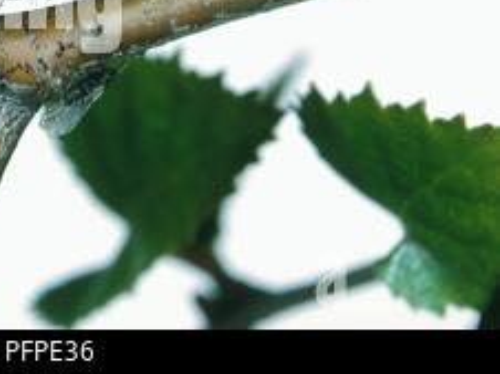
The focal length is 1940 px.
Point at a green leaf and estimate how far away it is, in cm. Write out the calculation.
Location: (160, 169)
Opposite edges: (58, 324), (217, 76)
Apparent span = √((217 − 58)² + (324 − 76)²) = 295 px
Actual span ≈ 2.1 cm
Distance from the camera = focal length × actual span / apparent span = 1940 × 2.1 / 295 = 13.8 cm
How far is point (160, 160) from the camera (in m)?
0.137
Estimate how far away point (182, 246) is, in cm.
13.4
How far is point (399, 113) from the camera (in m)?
0.108
